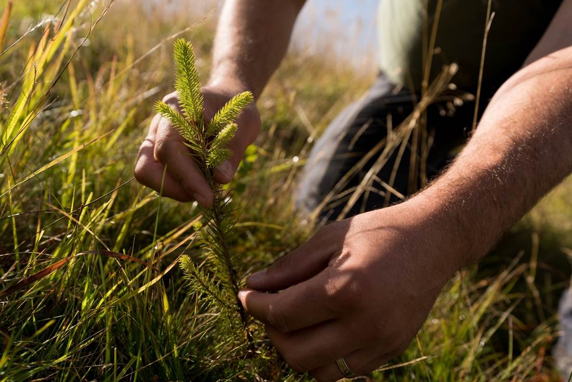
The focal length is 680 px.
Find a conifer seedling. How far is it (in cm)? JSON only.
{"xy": [208, 162], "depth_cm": 41.3}
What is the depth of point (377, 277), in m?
0.415
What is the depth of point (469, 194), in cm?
46.9
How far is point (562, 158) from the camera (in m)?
0.512
